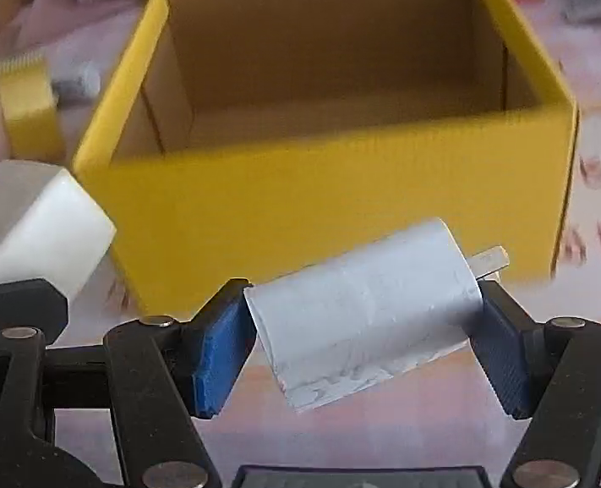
How far is the surface at (432, 328) from where the picture was taken?
A. 6.1 centimeters
B. 2.9 centimeters
C. 13.0 centimeters
D. 1.3 centimeters
C.
How far is the surface at (47, 274) from where the picture was taken?
A. 10.2 centimeters
B. 6.2 centimeters
C. 16.8 centimeters
C.
How far is the surface at (357, 164) from where the picture was taken?
A. 27.4 centimeters
B. 57.4 centimeters
A.
How far is the surface at (397, 25) from where the picture was taken?
A. 44.7 centimeters
B. 207.9 centimeters
C. 96.4 centimeters
A.
How far is the surface at (587, 30) from where the picture was taken?
A. 360.5 centimeters
B. 189.4 centimeters
C. 99.5 centimeters
D. 52.3 centimeters
D.
How far is the surface at (437, 430) from where the picture was taken?
A. 29.9 centimeters
B. 65.3 centimeters
A.
Give the depth of the surface at (236, 326) relative to the camera.
A. 12.8 centimeters
B. 27.4 centimeters
C. 6.0 centimeters
D. 58.8 centimeters
A.
Not the pixel distance, the real one: how far is the surface at (432, 328) from the surface at (587, 30)?
A. 50.8 centimeters
B. 33.6 centimeters
A.
